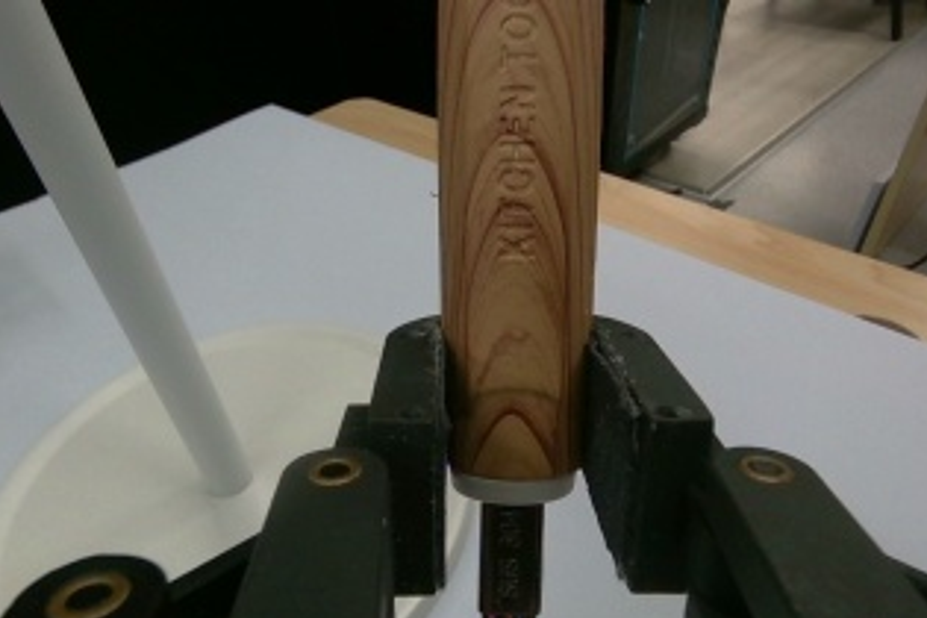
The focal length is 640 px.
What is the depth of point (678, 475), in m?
0.077
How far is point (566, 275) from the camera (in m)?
0.094
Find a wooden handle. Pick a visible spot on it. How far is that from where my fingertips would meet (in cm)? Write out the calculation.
Where the fingertips would meet: pixel (525, 401), depth: about 11.2 cm
Wooden handle: pixel (516, 45), depth: about 8.8 cm
Ahead = object depth - fingertip depth = 8.8 - 11.2 = -2.4 cm
Right of the fingertips: about -0.3 cm
Down from the fingertips: about -5.1 cm
Distance = sqrt(ahead^2 + right^2 + down^2) = sqrt((-2.4)^2 + (-0.3)^2 + (-5.1)^2) = 5.6 cm
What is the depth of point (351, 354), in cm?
33.1
